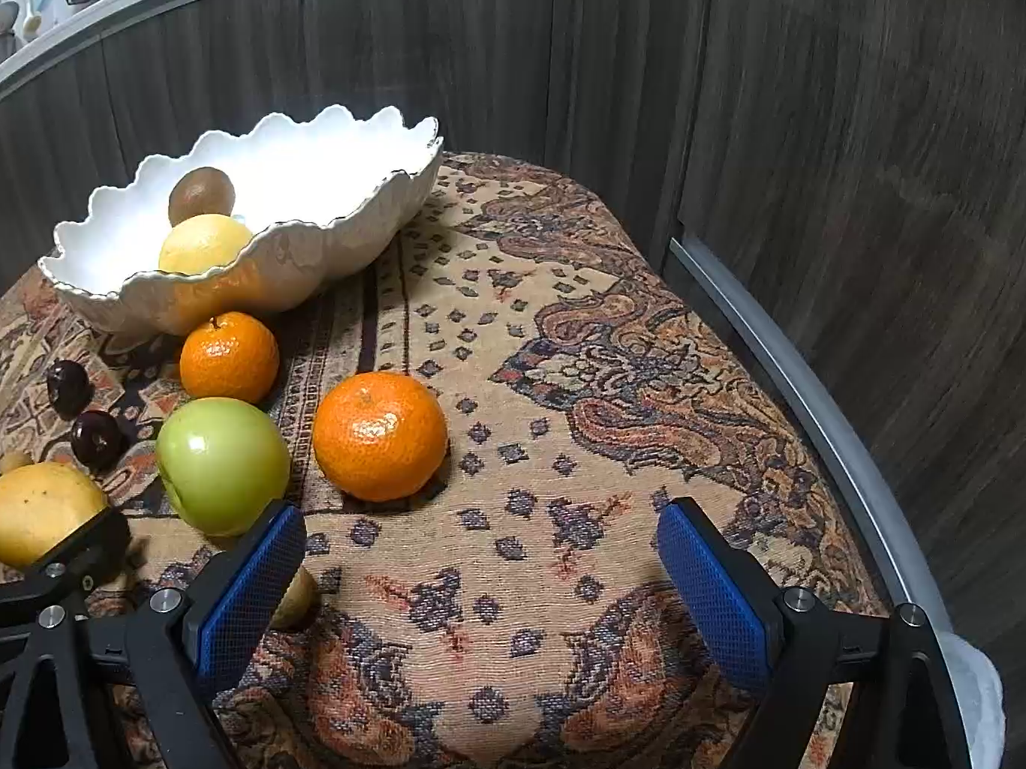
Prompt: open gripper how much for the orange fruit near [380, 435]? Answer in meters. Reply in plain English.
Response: Close to 0.044 metres.

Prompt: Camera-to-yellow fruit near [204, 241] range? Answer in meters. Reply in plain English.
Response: It's roughly 0.200 metres from the lens.

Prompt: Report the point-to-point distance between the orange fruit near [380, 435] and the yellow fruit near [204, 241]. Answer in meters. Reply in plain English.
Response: It's about 0.153 metres.

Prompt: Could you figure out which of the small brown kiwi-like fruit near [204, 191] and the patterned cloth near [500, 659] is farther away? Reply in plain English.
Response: The more distant is the small brown kiwi-like fruit.

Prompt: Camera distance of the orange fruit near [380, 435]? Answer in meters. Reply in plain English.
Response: The depth is 0.137 metres.

